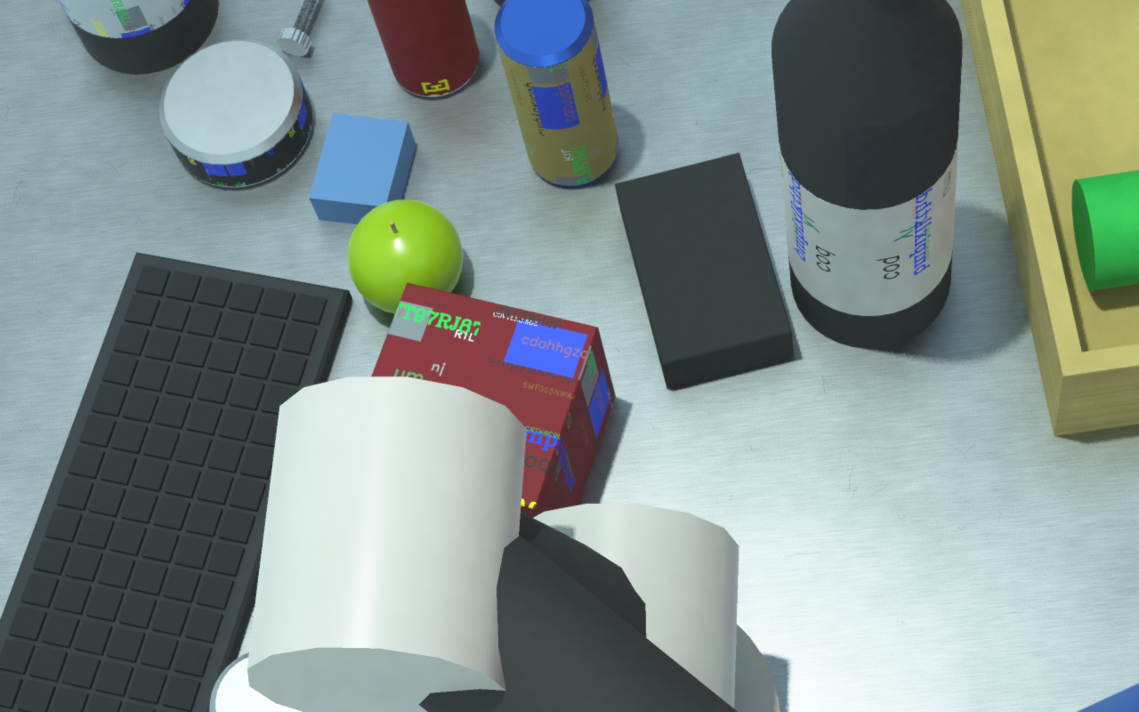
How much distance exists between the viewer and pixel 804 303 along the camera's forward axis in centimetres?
126.1

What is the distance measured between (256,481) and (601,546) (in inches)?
11.06

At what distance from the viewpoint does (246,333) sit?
130.1 cm

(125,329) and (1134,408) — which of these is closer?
(1134,408)

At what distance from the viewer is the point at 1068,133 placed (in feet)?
4.287

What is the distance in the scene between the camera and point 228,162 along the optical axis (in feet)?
4.376

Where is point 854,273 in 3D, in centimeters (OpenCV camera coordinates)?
(14.6, -4.2, 119.1)

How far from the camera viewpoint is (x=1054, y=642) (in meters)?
1.185

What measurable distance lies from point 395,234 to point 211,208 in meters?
0.148

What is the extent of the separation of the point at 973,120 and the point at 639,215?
0.202 metres

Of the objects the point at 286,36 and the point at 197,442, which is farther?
the point at 286,36

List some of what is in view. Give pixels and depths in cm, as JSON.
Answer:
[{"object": "bolt", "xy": [297, 35], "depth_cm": 138.2}, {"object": "keyboard", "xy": [163, 492], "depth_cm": 126.8}]

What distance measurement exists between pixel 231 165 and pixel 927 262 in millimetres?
407

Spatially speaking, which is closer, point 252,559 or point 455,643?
point 455,643

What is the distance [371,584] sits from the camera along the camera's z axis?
908mm

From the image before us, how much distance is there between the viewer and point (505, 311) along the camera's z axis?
3.962 ft

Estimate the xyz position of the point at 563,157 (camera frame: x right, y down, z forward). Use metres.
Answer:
(-0.003, -0.111, 1.301)

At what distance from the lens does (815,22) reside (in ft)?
3.428
